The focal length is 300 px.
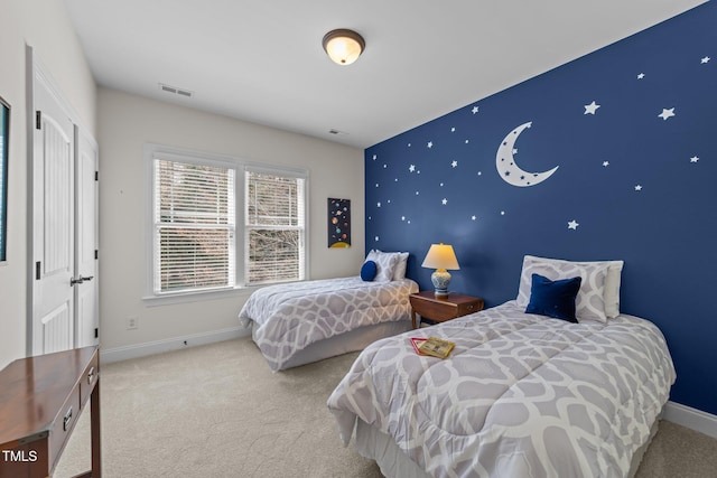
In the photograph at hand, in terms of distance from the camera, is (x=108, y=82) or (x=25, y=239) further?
(x=108, y=82)

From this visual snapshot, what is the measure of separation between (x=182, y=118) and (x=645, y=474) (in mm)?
4696

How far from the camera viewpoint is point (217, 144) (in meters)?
3.54

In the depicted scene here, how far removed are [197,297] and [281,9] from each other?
2.94 metres

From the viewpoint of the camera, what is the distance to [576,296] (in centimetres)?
220

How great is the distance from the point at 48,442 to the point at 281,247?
10.9ft

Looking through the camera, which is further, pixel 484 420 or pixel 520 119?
pixel 520 119

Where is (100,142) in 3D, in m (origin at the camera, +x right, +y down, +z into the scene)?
(-2.52, -0.94, 2.92)

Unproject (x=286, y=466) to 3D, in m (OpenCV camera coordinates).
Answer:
(-0.40, 1.24, 1.63)

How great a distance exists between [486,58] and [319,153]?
99.1 inches

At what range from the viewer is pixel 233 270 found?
368 centimetres

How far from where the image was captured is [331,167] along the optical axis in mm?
4492

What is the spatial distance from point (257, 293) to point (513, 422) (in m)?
2.88

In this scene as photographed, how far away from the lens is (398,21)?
2057mm

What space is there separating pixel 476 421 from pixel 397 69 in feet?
8.72

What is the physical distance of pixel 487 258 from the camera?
315 centimetres

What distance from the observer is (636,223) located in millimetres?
2197

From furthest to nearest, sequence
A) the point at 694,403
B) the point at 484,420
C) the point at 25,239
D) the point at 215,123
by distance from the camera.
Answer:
the point at 215,123 → the point at 694,403 → the point at 25,239 → the point at 484,420

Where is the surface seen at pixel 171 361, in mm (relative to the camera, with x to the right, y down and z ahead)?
(-1857, 1215, 2973)

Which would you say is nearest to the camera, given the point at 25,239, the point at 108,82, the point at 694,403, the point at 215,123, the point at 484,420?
the point at 484,420

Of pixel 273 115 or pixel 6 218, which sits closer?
pixel 6 218

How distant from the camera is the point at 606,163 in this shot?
2338 millimetres

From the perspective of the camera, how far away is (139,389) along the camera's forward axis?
7.99ft
